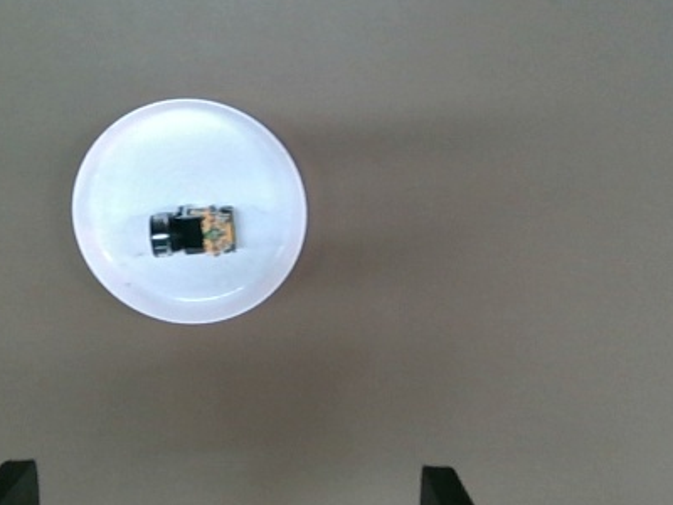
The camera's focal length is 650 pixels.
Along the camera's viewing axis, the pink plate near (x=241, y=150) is 51.0 centimetres out.
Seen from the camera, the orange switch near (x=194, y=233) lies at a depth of 50.1 centimetres.
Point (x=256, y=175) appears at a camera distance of 51.8 centimetres.
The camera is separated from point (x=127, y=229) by 52.1 centimetres.
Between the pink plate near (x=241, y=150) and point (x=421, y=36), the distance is 16.4 centimetres.
